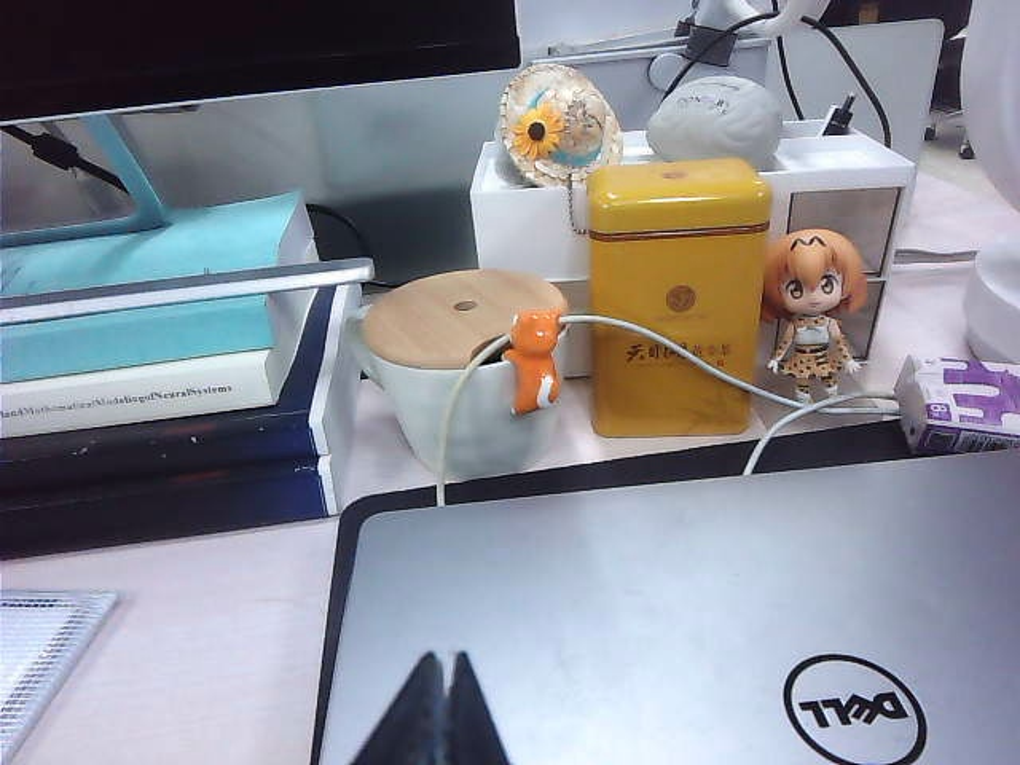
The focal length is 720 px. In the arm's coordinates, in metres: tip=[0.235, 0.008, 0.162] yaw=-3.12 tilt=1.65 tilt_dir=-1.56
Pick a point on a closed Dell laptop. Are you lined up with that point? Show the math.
Closed Dell laptop: pixel (686, 623)
Where the gripper would land if lowered vertically: below the picture
Offset right in the picture: about 0.054 m
Offset up in the picture: about 0.116 m
Picture right, in the arm's axes = (cos(yaw), sin(yaw)) = (cos(-3.12), sin(-3.12)) = (-1.000, -0.022)
Picture up, in the arm's axes = (-sin(yaw), cos(yaw)) = (0.022, -1.000)
Move = offset right * picture right + offset up * picture up = 0.054 * (-1.000, -0.022) + 0.116 * (0.022, -1.000) = (-0.051, -0.117) m
New position = tip + move = (0.235, 0.008) + (-0.051, -0.117) = (0.184, -0.109) m
Distance to move = sqrt((-0.051)^2 + (-0.117)^2) = 0.128 m
Lined up (within 0.02 m)? 0.128 >= 0.02, so no
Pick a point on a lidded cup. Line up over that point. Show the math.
Lidded cup: pixel (488, 424)
Where the gripper would land if lowered vertically: below the picture
Offset right in the picture: about -0.018 m
Offset up in the picture: about 0.226 m
Picture right, in the arm's axes = (cos(yaw), sin(yaw)) = (cos(-3.12), sin(-3.12)) = (-1.000, -0.022)
Picture up, in the arm's axes = (-sin(yaw), cos(yaw)) = (0.022, -1.000)
Move = offset right * picture right + offset up * picture up = -0.018 * (-1.000, -0.022) + 0.226 * (0.022, -1.000) = (0.023, -0.226) m
New position = tip + move = (0.235, 0.008) + (0.023, -0.226) = (0.258, -0.218) m
Distance to move = sqrt(0.023^2 + (-0.226)^2) = 0.227 m
Lined up before the move (within 0.02 m)? 0.227 >= 0.02, so no
